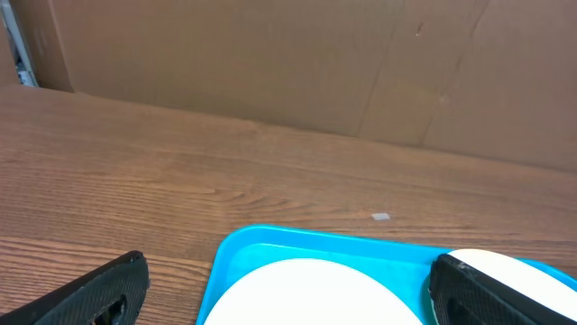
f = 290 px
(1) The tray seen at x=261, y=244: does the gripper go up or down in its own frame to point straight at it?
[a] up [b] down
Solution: b
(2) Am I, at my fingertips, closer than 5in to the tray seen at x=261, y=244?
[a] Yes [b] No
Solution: b
